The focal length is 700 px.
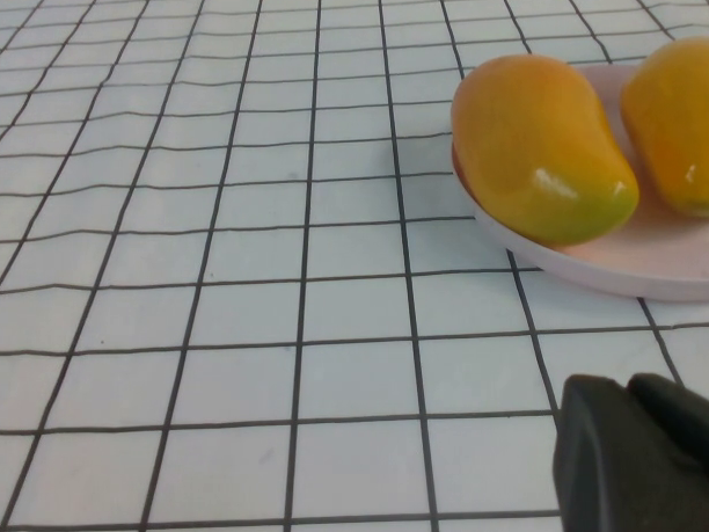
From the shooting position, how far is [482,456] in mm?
251

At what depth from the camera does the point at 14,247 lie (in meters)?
0.364

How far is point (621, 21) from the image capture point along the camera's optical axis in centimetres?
51.2

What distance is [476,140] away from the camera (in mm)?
316

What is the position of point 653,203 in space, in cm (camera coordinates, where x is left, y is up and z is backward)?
(-14.6, 3.0, -34.6)

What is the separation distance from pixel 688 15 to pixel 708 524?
527 millimetres

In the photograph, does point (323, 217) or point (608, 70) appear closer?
point (323, 217)

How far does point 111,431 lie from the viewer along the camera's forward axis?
271mm

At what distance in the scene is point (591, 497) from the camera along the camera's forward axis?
0.074 m

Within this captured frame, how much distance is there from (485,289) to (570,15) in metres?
0.304

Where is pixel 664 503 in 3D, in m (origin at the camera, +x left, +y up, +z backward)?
(-0.032, -0.025, -0.073)

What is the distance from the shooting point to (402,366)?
0.284 meters

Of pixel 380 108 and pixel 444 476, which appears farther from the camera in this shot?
pixel 380 108

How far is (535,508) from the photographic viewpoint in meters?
0.234

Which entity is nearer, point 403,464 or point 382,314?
point 403,464

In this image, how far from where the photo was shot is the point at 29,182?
41.0cm

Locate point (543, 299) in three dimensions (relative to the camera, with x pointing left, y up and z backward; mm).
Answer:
(-82, -15, -306)

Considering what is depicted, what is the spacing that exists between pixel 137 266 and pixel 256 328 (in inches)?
3.15

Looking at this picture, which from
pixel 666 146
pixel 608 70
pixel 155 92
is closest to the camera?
pixel 666 146

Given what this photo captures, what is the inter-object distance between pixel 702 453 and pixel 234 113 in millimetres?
408

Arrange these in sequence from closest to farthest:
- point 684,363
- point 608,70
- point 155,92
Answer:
point 684,363 < point 608,70 < point 155,92

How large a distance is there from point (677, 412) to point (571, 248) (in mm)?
237

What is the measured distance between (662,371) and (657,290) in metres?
0.035
